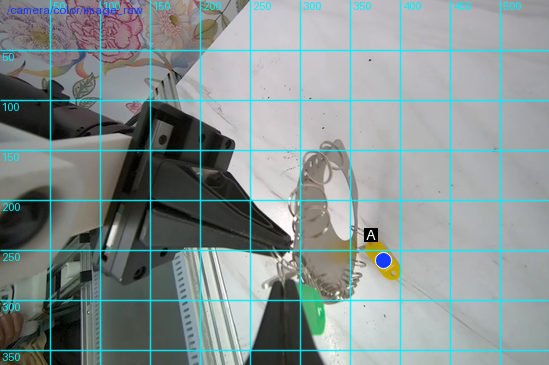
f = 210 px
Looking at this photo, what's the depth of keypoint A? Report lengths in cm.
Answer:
25.6
